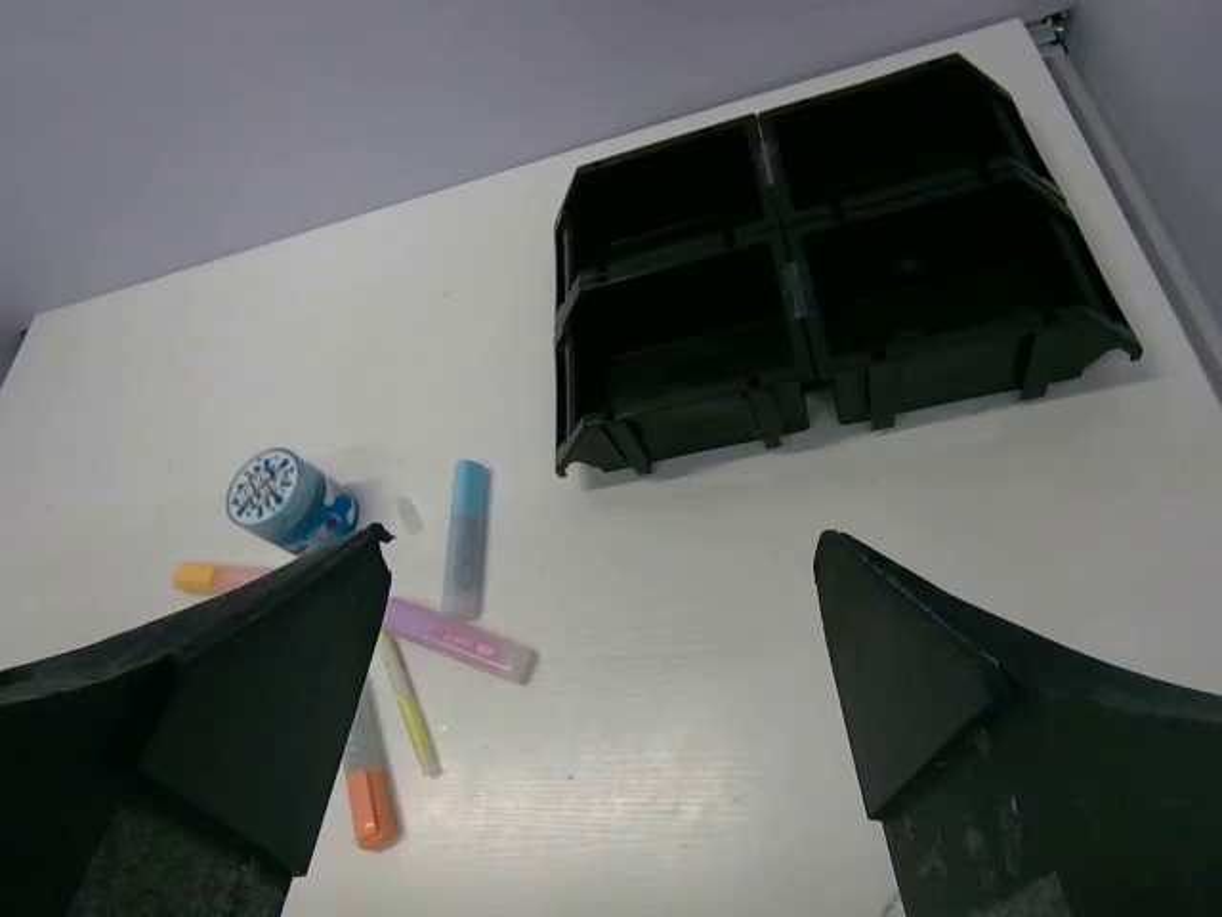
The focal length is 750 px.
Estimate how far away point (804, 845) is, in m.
0.386
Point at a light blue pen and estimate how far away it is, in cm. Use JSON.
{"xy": [468, 505], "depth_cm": 53.8}
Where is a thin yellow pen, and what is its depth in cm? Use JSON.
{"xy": [409, 705], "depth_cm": 49.2}
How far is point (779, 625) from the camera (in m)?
0.443
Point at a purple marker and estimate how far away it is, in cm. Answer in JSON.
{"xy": [413, 621], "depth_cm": 50.5}
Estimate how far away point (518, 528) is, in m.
0.532
